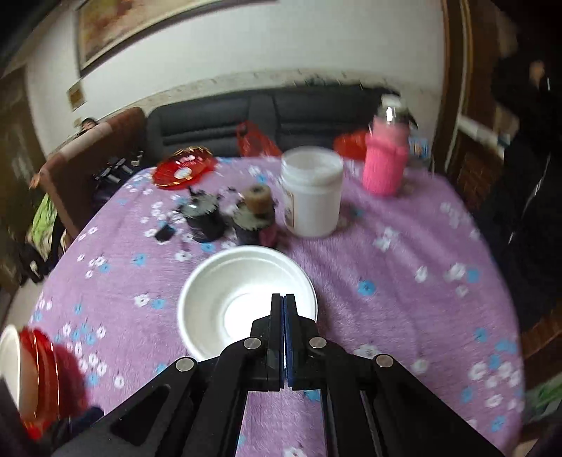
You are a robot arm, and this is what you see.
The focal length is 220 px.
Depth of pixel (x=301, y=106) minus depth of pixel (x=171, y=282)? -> About 816 mm further away.
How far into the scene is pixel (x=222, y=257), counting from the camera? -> It's roughly 235 mm from the lens.
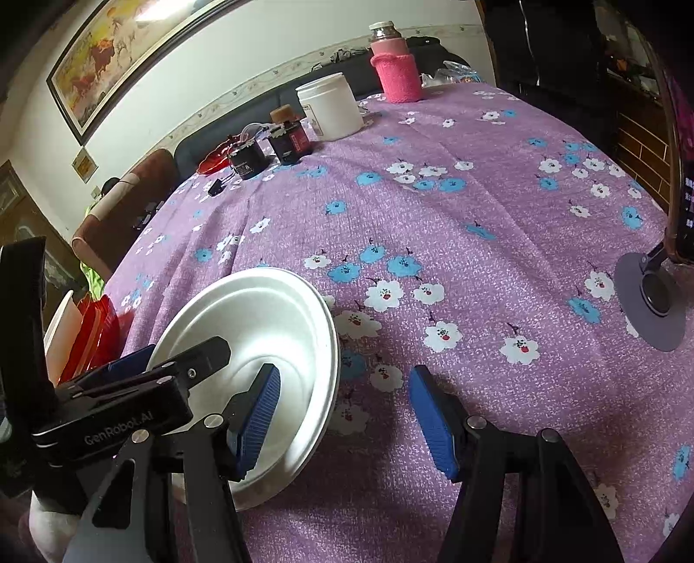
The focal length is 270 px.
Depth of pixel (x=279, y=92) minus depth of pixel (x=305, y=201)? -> About 839 mm further away.
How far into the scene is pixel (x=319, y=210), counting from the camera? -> It's roughly 255 mm from the lens.
